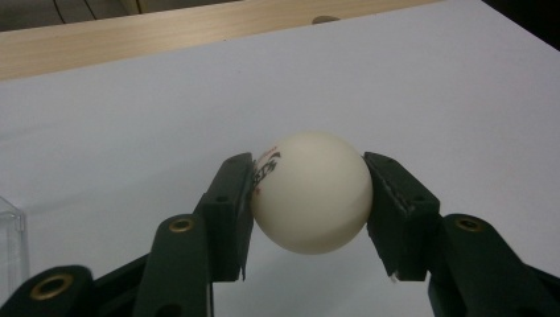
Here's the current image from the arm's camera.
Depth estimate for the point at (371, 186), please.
3.0 inches
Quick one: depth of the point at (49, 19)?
40.6 inches
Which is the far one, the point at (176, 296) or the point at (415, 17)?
The point at (415, 17)
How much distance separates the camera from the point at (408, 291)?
6.7 inches
